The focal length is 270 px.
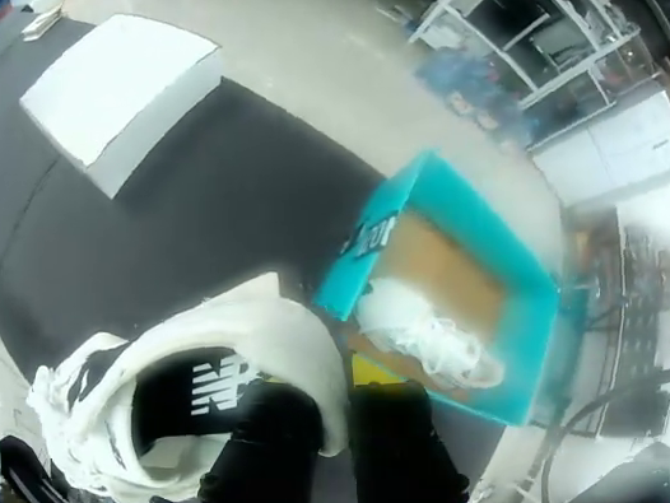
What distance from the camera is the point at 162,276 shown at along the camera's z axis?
333 millimetres

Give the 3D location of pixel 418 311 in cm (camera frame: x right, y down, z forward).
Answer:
(11.9, 8.6, 36.7)

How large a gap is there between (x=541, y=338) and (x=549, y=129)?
2.566 m

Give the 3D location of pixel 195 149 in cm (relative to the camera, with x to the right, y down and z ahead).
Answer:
(-23.1, -17.0, 38.1)

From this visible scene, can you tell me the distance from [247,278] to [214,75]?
1.218 feet

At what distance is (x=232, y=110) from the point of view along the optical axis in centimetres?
41.5

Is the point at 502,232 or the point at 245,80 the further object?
the point at 245,80

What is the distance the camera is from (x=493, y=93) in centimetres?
153.7

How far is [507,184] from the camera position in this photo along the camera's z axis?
190.5 centimetres

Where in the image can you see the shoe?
(195, 382)

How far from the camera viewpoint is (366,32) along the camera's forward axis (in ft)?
5.783

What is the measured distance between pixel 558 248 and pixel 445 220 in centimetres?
263.5

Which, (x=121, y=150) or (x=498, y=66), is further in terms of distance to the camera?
(x=498, y=66)

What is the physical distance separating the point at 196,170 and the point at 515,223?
223.0cm

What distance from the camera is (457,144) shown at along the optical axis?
1775 millimetres

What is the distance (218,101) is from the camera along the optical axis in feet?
1.339

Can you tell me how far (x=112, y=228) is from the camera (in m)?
0.314

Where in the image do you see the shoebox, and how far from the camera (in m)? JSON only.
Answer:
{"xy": [451, 269], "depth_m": 0.490}

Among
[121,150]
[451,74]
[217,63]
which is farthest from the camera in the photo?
[451,74]
